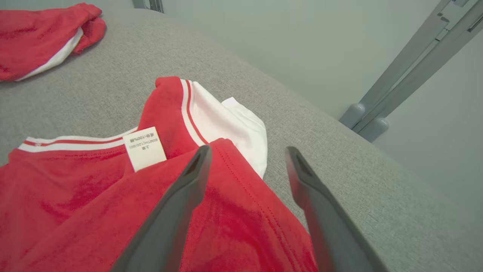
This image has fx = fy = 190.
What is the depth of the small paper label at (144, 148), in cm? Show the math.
Physical size ≈ 3.0 cm
Edge pixels: (138, 131), (150, 165)
Size in pixels = √((150 − 138)² + (165 − 131)²) = 36 px
Depth = focal length × physical size / size in pixels = 190 × 3.0 / 36 = 15.8 cm
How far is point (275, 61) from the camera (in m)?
0.580
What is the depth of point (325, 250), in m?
0.061
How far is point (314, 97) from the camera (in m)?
0.560
